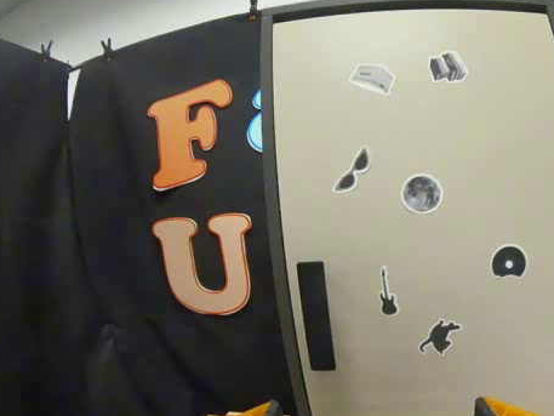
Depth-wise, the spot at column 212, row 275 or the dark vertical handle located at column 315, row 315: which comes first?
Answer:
The dark vertical handle located at column 315, row 315.
